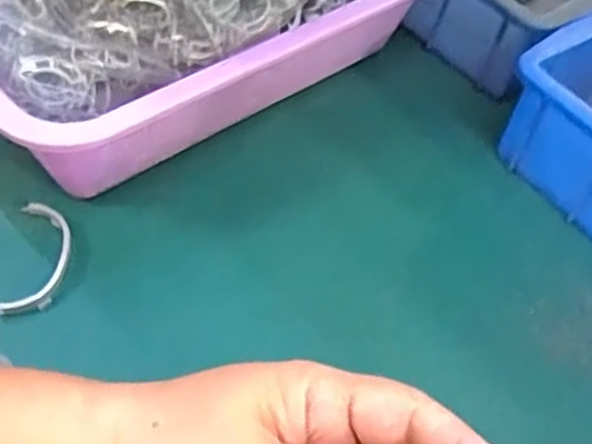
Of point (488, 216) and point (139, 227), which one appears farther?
point (488, 216)

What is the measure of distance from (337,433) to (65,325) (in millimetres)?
171

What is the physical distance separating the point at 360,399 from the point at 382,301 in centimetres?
15.1

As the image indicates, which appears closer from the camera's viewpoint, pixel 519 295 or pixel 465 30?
pixel 519 295

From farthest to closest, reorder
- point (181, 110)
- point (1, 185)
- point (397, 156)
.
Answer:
point (397, 156) > point (1, 185) > point (181, 110)

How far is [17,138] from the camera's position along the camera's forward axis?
0.32 metres

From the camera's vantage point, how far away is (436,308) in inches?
15.42

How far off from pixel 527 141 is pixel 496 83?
0.07m

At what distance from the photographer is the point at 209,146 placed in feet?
1.44

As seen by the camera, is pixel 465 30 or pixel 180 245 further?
pixel 465 30

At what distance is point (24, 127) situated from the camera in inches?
12.82

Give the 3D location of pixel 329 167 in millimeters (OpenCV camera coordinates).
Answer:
(19, -31, 434)

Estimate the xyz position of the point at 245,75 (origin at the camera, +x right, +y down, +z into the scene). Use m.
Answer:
(-0.025, -0.073, 0.375)

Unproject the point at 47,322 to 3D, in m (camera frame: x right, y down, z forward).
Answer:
(-0.119, 0.048, 0.360)

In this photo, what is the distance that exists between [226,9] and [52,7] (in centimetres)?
8.5

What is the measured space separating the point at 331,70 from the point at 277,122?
54 millimetres

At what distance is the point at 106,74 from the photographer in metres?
0.37

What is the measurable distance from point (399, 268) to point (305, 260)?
51 millimetres

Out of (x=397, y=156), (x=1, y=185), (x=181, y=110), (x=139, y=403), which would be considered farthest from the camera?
(x=397, y=156)

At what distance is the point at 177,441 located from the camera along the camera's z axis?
0.23 m

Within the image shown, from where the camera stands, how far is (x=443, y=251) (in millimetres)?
413

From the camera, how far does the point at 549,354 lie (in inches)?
14.96

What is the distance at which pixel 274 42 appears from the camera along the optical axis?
386 mm
